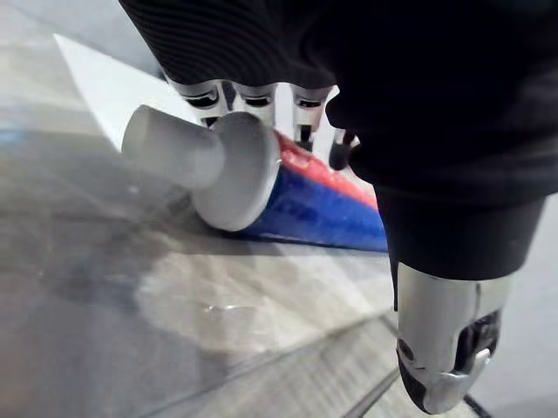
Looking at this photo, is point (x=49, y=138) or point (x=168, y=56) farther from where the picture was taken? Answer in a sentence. In this photo, of point (x=49, y=138) and point (x=168, y=56), the more distant one is point (x=49, y=138).
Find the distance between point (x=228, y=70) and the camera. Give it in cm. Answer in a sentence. The camera depth at point (x=228, y=70) is 7.4 centimeters.
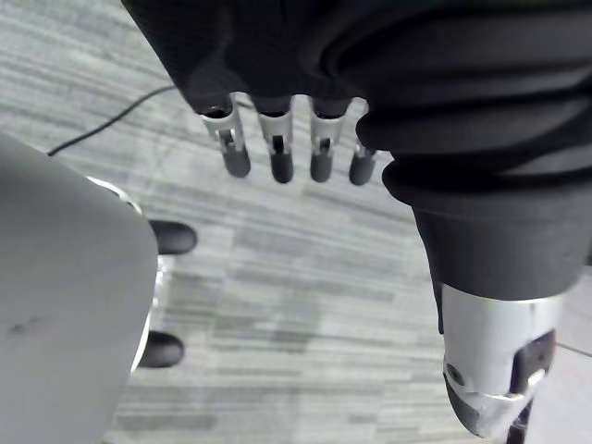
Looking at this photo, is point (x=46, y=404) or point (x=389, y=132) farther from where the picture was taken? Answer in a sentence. In this photo, of point (x=46, y=404) and point (x=389, y=132), the more distant one is point (x=46, y=404).
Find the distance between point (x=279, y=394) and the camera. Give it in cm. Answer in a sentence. The camera depth at point (x=279, y=394) is 66.9 centimeters.
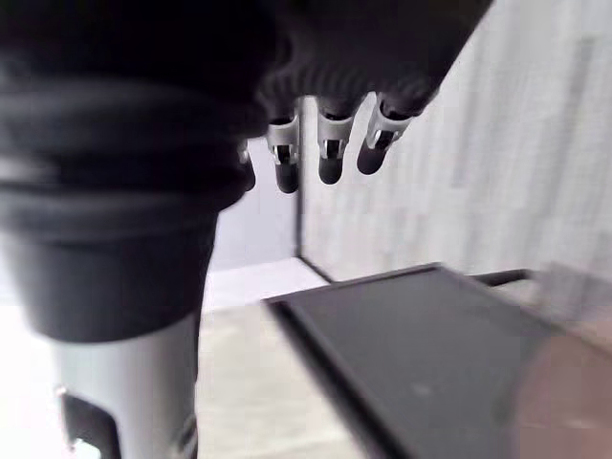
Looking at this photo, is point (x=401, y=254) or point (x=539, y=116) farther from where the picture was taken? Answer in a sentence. In this photo, of point (x=401, y=254) and point (x=539, y=116), the more distant one is point (x=401, y=254).
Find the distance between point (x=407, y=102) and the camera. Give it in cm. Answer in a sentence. The camera depth at point (x=407, y=102) is 10.2 centimeters.
